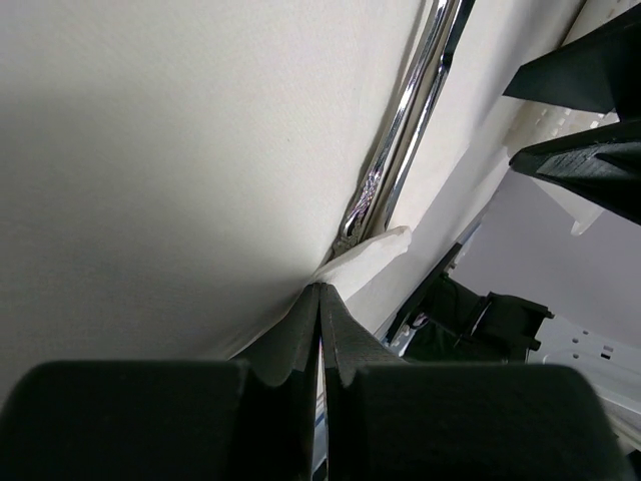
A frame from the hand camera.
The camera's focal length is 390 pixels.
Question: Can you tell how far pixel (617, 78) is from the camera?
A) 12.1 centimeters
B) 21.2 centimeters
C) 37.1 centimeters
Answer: B) 21.2 centimeters

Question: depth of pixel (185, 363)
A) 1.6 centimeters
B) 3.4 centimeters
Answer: B) 3.4 centimeters

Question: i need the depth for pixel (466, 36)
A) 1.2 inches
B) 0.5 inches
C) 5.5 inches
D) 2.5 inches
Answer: C) 5.5 inches

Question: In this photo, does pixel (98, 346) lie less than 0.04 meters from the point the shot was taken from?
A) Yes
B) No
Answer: B) No

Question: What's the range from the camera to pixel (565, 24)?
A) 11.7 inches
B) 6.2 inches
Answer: A) 11.7 inches

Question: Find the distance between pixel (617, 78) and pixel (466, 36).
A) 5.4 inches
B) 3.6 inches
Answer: A) 5.4 inches

